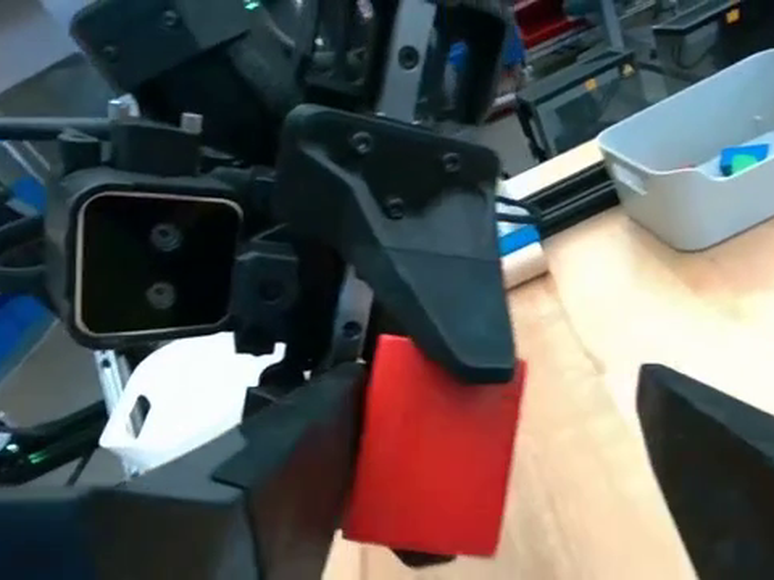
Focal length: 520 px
**Estimate the vertical offset, in the gripper frame, from the end-effector axis to the red block at pixel x=441, y=424. (Unit: cm) Answer in JSON. Use signs: + is up.**
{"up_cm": -0.1}

**Depth to the red block at pixel x=441, y=424, please. (Unit: cm) Answer in JSON.**
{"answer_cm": 9.7}

